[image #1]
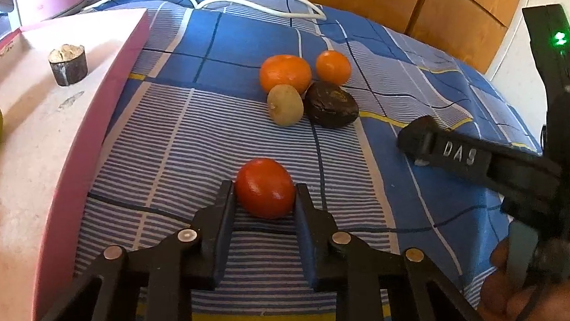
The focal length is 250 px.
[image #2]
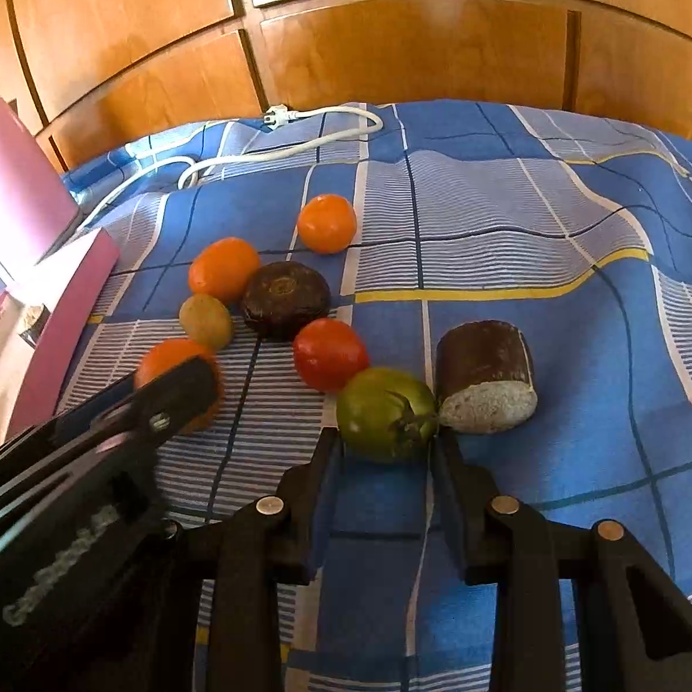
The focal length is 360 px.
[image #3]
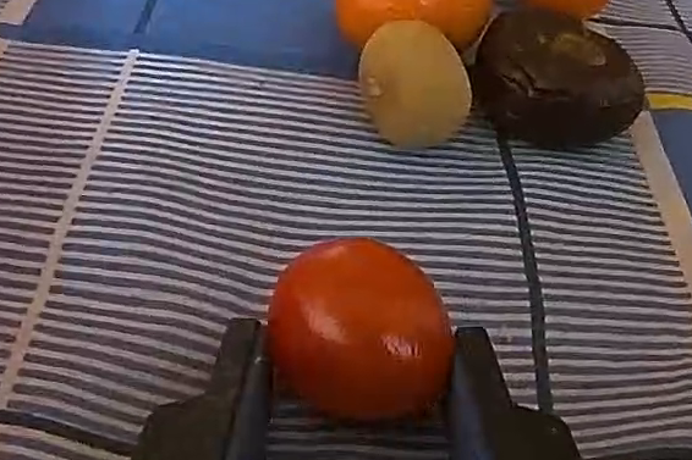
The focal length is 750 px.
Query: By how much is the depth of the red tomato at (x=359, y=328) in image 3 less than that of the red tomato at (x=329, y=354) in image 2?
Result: 0.022 m.
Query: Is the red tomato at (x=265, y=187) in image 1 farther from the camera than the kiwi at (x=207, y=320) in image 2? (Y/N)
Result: N.
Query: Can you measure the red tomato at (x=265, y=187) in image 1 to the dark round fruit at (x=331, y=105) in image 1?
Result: 0.095 m.
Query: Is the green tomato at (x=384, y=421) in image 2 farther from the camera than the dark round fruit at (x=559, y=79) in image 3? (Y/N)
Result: N.
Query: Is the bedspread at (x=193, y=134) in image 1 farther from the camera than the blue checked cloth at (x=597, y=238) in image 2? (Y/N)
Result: N.
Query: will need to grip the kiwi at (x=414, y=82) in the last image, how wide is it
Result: 0.025 m.
